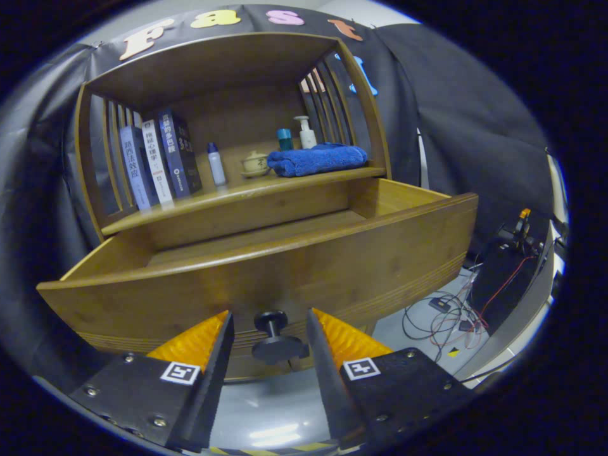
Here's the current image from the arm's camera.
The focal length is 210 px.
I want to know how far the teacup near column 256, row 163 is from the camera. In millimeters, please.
511 millimeters

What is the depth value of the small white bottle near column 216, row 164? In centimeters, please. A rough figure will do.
49 centimeters

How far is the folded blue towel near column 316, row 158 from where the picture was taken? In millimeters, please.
360 millimeters

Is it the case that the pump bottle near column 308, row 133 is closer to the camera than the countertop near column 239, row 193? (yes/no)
no

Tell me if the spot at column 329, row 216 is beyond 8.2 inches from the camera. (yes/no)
yes

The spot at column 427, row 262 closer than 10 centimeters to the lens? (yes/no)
no

